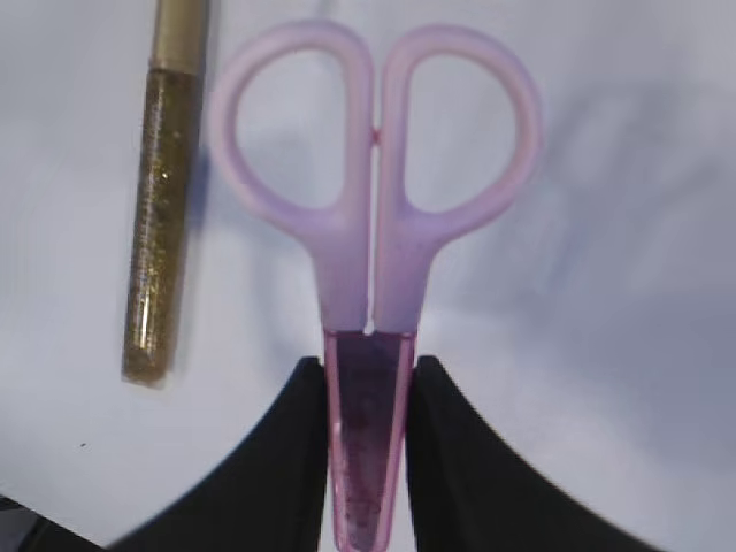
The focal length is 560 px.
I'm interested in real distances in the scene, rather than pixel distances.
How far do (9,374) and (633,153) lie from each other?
21.4cm

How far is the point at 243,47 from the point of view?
0.541ft

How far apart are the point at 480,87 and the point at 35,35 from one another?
133 millimetres

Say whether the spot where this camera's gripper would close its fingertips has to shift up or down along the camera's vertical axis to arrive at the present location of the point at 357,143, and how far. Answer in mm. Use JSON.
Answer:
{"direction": "up", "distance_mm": 44}

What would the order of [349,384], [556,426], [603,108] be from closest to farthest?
[349,384]
[603,108]
[556,426]

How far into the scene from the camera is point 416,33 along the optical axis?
0.16 metres

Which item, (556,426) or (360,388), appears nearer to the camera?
(360,388)

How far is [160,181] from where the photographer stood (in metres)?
0.17

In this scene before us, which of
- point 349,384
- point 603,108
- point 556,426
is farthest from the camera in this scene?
point 556,426

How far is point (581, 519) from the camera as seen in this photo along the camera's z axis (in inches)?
2.55

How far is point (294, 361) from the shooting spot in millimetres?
184

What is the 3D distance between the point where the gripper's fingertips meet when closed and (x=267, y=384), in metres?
0.08

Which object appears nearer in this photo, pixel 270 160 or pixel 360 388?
pixel 360 388

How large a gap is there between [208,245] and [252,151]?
0.03m

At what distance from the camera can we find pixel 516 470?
76mm

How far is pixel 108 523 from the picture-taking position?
204mm

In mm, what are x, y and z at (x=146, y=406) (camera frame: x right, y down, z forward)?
(-76, 52, 193)

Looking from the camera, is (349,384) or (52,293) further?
(52,293)

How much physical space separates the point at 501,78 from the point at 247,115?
75 mm

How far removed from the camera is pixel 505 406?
0.591 feet

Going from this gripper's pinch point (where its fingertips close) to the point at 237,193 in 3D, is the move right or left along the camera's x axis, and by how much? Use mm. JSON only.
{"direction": "left", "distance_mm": 40}

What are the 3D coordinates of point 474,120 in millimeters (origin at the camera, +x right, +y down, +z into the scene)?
(30, -39, 164)

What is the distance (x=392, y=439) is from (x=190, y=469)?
0.11 metres

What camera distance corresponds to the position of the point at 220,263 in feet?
0.59

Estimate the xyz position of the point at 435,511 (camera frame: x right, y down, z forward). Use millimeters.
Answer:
(10, 39, 86)

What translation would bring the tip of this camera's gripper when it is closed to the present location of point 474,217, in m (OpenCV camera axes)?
(0.032, -0.036, 0.047)

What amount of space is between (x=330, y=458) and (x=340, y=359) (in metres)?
0.03
